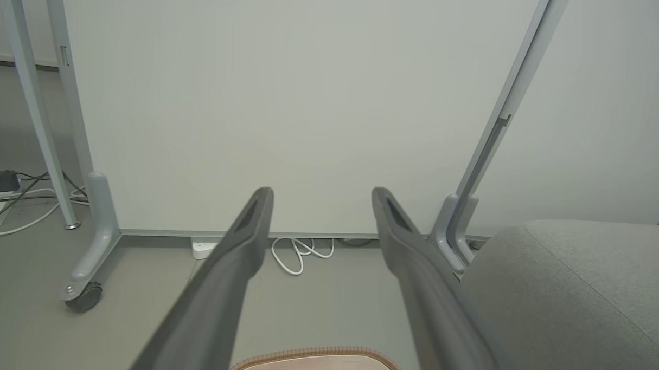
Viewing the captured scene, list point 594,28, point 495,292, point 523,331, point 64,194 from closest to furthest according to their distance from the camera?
point 523,331 < point 495,292 < point 594,28 < point 64,194

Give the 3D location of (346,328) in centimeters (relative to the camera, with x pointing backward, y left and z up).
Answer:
(-63.6, -4.2, -34.2)

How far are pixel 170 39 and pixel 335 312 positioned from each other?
70.2 cm

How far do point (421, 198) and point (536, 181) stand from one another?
41.0 centimetres

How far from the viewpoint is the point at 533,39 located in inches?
23.98

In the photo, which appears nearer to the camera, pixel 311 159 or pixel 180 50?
pixel 180 50

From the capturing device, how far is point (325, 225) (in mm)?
786

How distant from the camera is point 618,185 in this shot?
0.931 m

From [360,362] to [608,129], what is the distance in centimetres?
101.9

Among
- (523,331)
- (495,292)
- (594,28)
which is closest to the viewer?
(523,331)

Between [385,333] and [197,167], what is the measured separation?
0.603 metres

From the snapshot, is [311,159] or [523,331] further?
[311,159]

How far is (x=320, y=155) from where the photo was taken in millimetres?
668

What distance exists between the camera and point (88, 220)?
785mm

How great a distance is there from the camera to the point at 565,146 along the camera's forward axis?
79.0cm

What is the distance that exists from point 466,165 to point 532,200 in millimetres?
343

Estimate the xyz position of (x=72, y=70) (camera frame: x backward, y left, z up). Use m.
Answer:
(-0.482, 0.498, 0.222)

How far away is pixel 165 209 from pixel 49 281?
0.999 ft

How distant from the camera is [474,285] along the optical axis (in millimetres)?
593

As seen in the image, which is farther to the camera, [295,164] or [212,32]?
[295,164]

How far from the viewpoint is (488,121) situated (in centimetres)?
70.2

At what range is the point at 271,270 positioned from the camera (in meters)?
0.745

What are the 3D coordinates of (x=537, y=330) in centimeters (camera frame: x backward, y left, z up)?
(-43.8, -35.4, -25.0)
